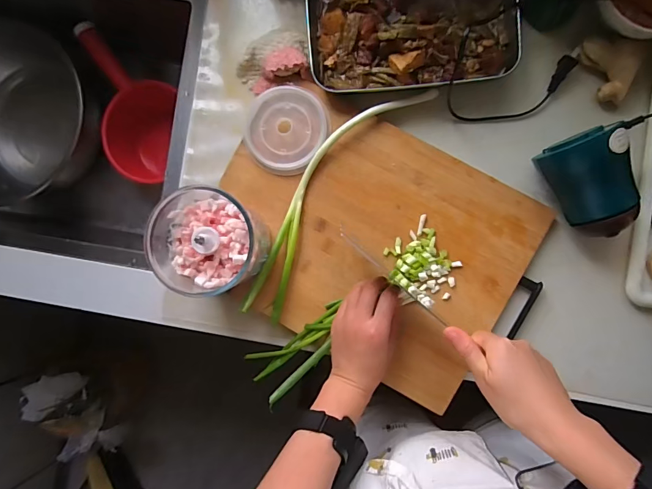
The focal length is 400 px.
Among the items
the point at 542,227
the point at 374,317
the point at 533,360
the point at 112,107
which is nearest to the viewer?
the point at 533,360

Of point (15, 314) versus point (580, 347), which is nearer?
point (580, 347)

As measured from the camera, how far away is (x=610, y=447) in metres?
0.295

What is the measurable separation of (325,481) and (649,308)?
0.450 metres

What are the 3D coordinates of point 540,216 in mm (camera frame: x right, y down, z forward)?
(272, -35, 481)

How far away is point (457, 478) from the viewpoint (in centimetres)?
40.6

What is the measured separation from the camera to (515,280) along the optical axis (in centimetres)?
49.0

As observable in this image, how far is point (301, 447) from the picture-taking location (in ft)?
1.237

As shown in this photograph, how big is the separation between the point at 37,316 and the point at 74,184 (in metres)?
0.592

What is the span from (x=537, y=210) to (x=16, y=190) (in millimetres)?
943

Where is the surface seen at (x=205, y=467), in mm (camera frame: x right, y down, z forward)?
(-420, 787, 1431)

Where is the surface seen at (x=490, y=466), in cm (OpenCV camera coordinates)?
(17.7, 23.8, 41.3)

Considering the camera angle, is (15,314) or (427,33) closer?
(427,33)

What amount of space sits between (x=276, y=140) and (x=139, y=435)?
1.353 m

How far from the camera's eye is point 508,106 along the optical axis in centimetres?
50.4

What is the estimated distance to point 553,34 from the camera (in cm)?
50.1

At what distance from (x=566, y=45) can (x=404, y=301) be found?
0.392 meters

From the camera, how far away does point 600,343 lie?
1.619 ft

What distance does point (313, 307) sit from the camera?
1.702 feet

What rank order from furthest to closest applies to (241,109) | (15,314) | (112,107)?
1. (15,314)
2. (112,107)
3. (241,109)

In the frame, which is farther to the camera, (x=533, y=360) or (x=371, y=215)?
(x=371, y=215)

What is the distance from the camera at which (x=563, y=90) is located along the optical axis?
1.612 feet

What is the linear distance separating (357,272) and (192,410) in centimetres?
118.1
